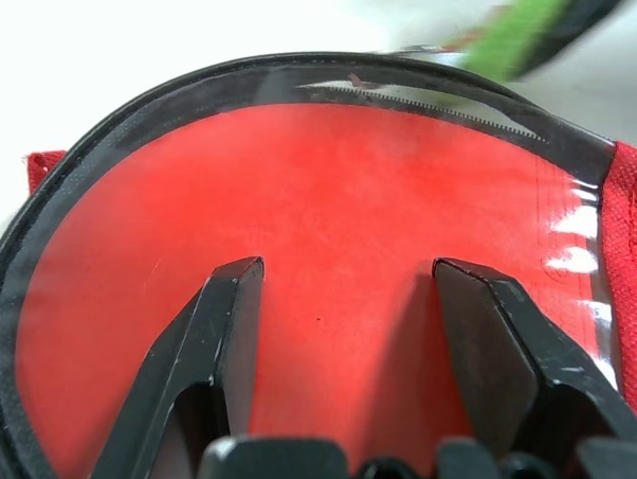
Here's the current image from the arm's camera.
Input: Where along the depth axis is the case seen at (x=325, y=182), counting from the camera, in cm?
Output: Around 12.7 cm.
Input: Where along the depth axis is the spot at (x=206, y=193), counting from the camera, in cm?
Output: Around 12.4 cm.
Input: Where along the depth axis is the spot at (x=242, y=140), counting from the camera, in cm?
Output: Around 13.5 cm.
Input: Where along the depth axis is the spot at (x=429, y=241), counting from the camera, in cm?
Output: Around 11.6 cm.
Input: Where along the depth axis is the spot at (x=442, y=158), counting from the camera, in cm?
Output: Around 13.1 cm.
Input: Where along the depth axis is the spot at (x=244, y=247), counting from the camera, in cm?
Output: Around 11.5 cm.
